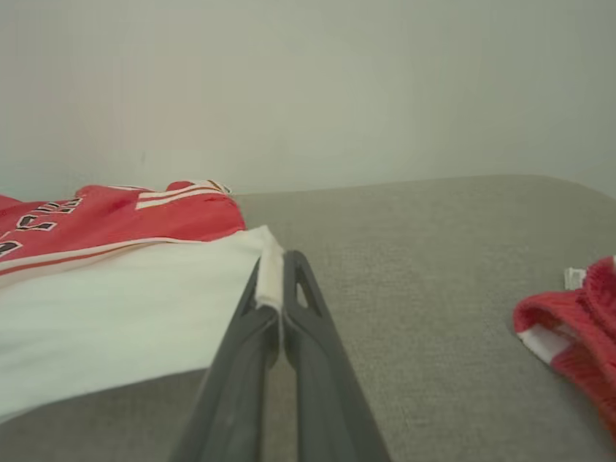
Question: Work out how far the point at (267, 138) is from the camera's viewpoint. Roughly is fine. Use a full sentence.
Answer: The scene depth at the point at (267, 138) is 474 millimeters.

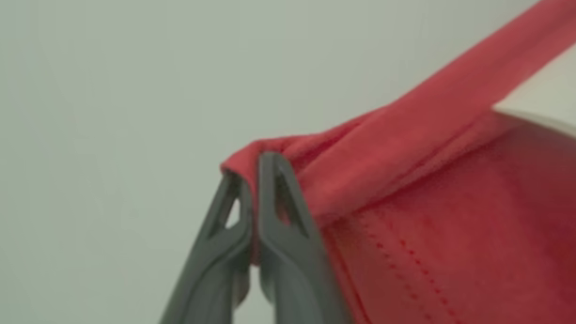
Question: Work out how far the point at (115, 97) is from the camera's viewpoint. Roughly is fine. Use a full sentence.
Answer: The scene depth at the point at (115, 97) is 370 millimeters.

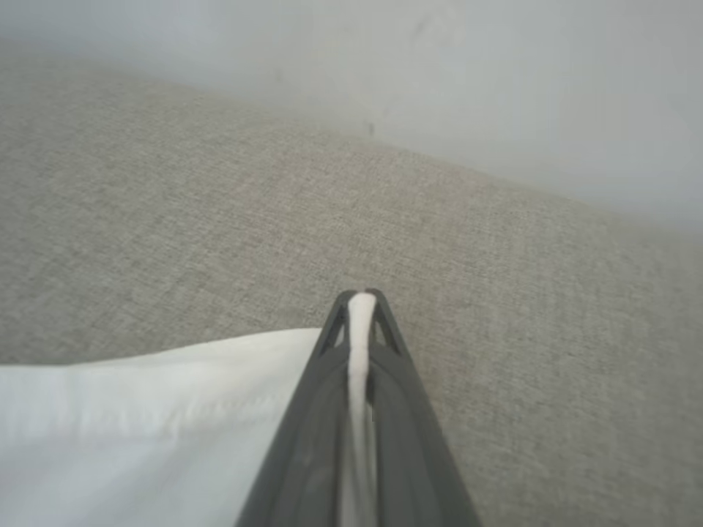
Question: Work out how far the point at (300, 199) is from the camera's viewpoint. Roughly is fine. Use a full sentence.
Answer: The scene depth at the point at (300, 199) is 131 millimeters.

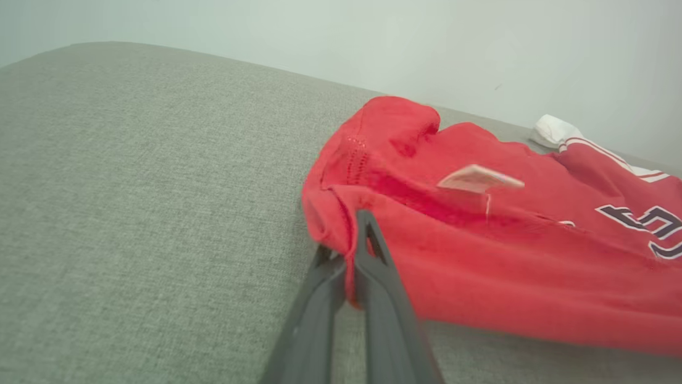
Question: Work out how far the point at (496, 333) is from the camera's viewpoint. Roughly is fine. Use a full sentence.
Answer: The scene depth at the point at (496, 333) is 137 millimeters.

